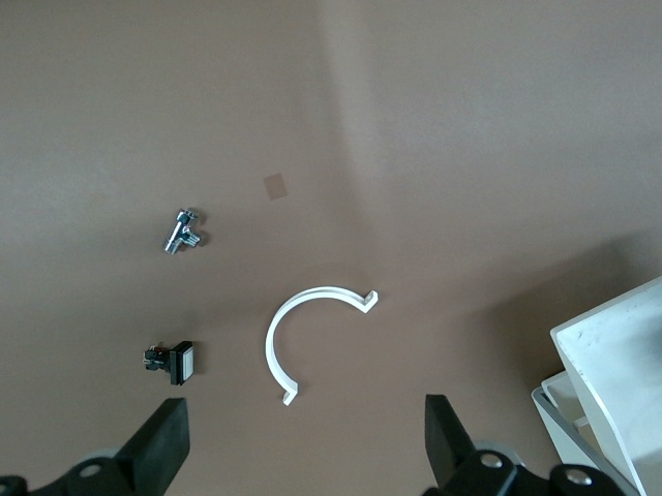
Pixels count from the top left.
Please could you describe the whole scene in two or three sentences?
The view looks onto a smooth beige-brown surface, with black gripper fingers reaching in from the bottom edge. A white C-shaped piece lies near the middle, with a shiny metal fitting and a small black component with a pale face to its left. White box-like containers sit at the lower right, casting a shadow on the surface.

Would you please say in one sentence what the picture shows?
A few small parts, including a curved white piece and two small fittings, lie on a plain beige-brown surface in front of a black gripper.

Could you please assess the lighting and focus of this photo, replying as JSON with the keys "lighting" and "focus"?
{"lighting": "soft and fairly dim, with gentle shadows", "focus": "mostly sharp"}

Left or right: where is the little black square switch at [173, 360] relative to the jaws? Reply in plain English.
With the gripper as reference, the little black square switch at [173, 360] sits to the left.

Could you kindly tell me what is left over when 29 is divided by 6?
A remainder of five

